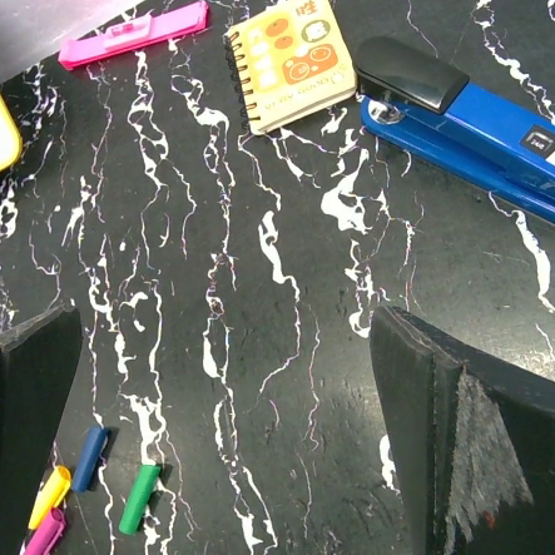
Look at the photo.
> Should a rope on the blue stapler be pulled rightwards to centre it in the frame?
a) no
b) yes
a
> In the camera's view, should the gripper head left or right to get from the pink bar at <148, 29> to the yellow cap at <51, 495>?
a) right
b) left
b
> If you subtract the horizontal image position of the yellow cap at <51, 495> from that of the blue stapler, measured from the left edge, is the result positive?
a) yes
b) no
a
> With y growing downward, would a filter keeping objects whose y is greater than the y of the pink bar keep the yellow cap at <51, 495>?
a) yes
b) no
a
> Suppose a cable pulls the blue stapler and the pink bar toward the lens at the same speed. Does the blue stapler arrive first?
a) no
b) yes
b
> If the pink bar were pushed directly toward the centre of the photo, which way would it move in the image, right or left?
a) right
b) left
a
